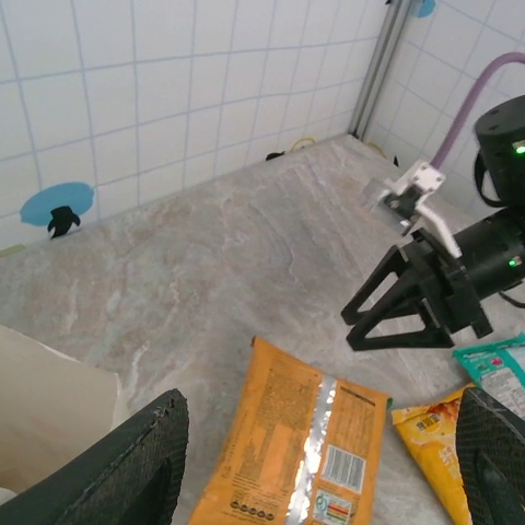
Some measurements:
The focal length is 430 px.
Prompt: In this image, would the orange packet at pixel 300,456 be right or left of the yellow-orange packet at pixel 426,427?
Response: Left.

Prompt: With a forward move of 20 cm, do the fingertips end up short of where they'd be level with the yellow-orange packet at pixel 426,427? Answer yes or no.
Response: Yes.

Prompt: So the gripper's too far from the yellow-orange packet at pixel 426,427 — which way should it move in the image, up or down?
Response: Down.

